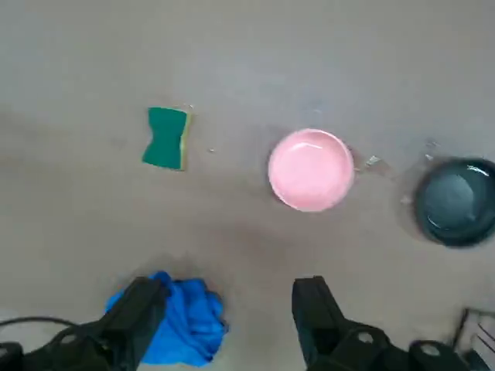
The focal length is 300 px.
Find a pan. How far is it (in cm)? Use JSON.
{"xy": [456, 201], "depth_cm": 54.2}
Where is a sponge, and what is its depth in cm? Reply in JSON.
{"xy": [166, 138], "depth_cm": 52.5}
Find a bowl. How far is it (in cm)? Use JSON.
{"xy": [311, 169], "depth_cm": 52.5}
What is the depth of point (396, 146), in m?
0.530
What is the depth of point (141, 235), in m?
0.580
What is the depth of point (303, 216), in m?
0.561
